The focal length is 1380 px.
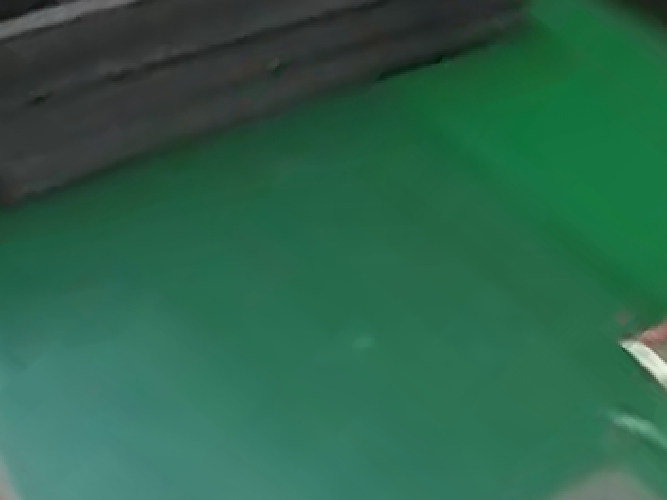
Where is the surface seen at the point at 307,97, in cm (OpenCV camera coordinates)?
(-1.9, -11.4, 102.8)

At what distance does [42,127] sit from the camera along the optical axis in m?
0.941

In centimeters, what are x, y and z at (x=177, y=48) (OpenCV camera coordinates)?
(-10.8, -14.0, 95.4)

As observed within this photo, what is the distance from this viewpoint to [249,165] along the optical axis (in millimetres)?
913

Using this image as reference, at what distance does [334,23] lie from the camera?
1028 millimetres

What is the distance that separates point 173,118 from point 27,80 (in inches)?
4.38

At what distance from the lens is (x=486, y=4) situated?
111.2cm

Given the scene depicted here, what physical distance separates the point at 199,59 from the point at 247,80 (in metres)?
0.046

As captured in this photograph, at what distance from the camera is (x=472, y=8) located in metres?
1.105

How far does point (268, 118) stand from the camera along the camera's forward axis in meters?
1.006

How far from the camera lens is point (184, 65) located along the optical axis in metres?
0.963

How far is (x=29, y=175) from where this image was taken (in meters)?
0.957

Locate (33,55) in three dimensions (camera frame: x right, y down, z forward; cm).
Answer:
(-19.8, -12.8, 91.4)

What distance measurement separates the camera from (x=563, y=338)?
2.750 ft
